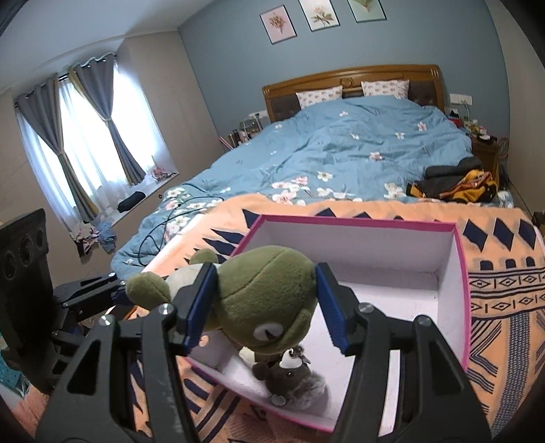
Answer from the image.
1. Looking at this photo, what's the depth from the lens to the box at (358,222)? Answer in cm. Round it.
26 cm.
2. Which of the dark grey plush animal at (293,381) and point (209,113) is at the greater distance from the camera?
Point (209,113).
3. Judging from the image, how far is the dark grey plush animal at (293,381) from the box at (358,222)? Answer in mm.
208 mm.
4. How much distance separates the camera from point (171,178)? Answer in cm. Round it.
219 cm.
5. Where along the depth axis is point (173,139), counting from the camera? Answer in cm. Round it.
214 cm.
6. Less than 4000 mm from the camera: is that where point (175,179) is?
Yes.
